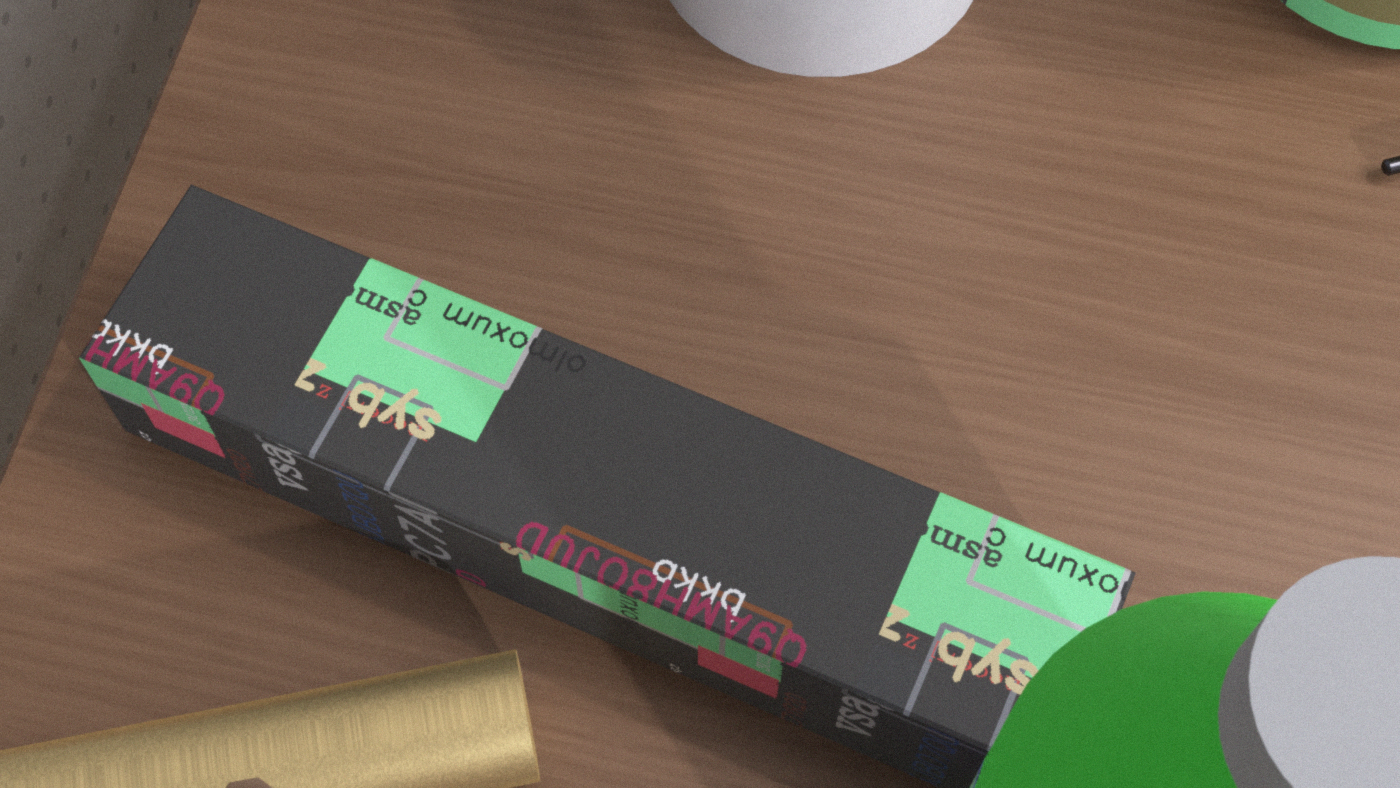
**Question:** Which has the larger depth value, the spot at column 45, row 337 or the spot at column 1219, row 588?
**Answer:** spot at column 45, row 337

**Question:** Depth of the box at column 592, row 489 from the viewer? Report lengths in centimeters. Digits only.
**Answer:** 39.2

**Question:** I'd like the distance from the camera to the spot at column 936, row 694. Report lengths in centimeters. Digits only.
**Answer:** 37.5

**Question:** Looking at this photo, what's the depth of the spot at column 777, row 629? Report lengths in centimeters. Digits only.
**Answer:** 38.0

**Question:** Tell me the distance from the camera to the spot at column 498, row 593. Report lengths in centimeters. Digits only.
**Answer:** 42.2

